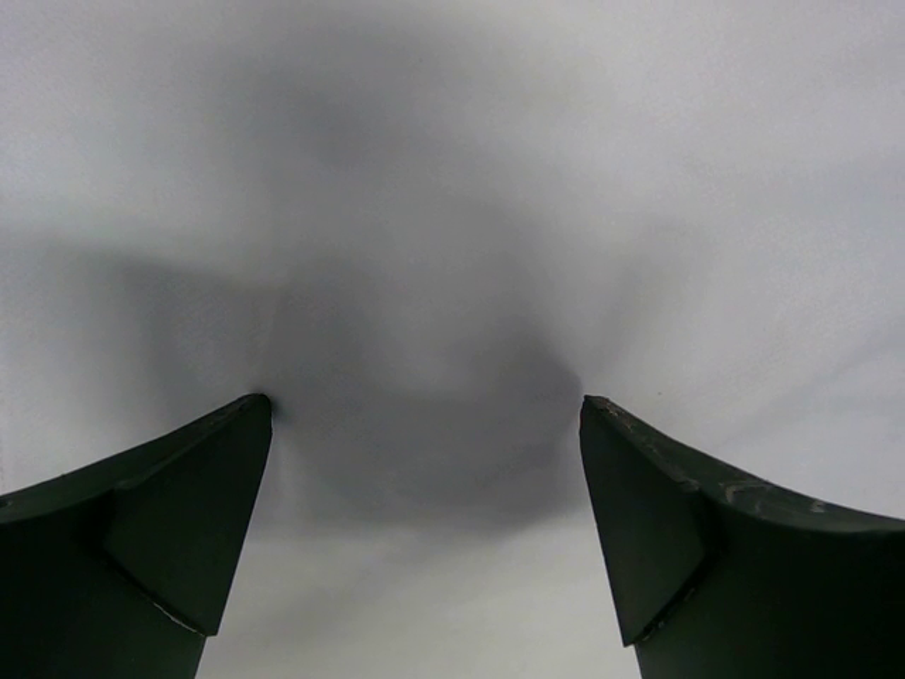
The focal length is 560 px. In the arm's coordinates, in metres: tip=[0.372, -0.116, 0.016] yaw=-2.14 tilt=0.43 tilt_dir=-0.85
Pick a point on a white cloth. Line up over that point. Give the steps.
White cloth: at (419, 219)
Where the gripper would land: (420, 400)
Offset right in the image ≈ 0.001 m
Offset up in the image ≈ 0.050 m
Image right, in the arm's axes = (cos(yaw), sin(yaw)) = (cos(-2.14), sin(-2.14)) = (-0.539, -0.842)
Image up, in the arm's axes = (-sin(yaw), cos(yaw)) = (0.842, -0.539)
Move = offset right × image right + offset up × image up = 0.001 × (-0.539, -0.842) + 0.050 × (0.842, -0.539) = (0.042, -0.028) m
Goal = tip + move = (0.372, -0.116) + (0.042, -0.028) = (0.414, -0.144) m
Length of the move = √(0.042² + (-0.028)²) = 0.050 m
Lined up before the move (within 0.02 m)? 0.050 ≥ 0.02, so no
